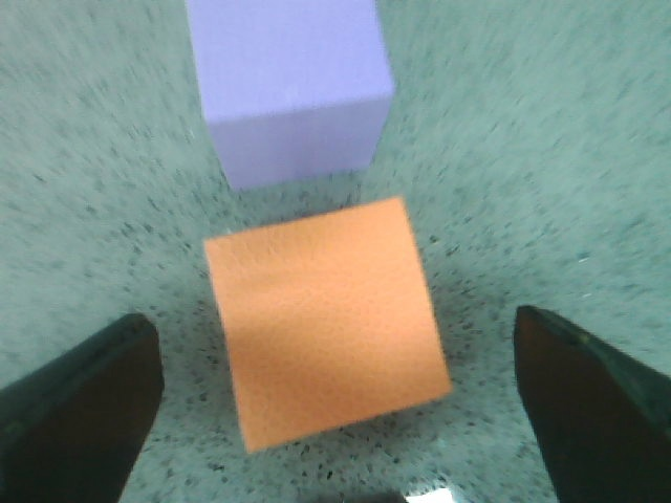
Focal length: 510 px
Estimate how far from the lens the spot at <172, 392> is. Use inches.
Roughly 7.5 inches from the viewpoint.
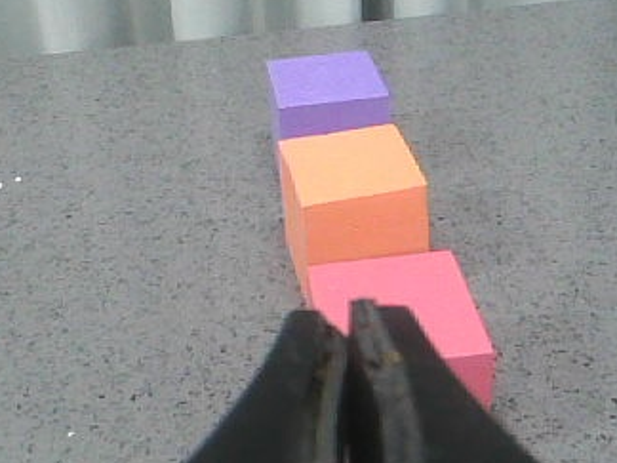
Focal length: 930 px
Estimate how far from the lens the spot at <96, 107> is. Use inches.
Roughly 24.3 inches from the viewpoint.
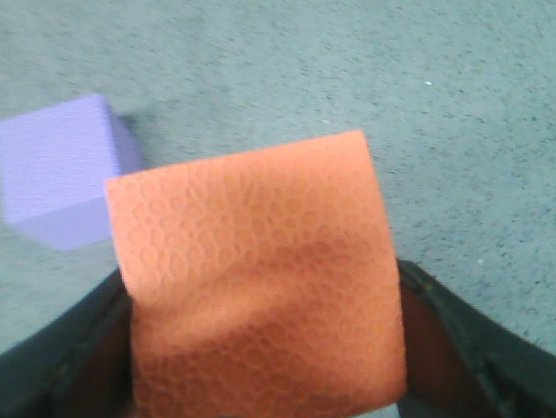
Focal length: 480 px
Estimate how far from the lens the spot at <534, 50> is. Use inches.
Roughly 12.5 inches from the viewpoint.
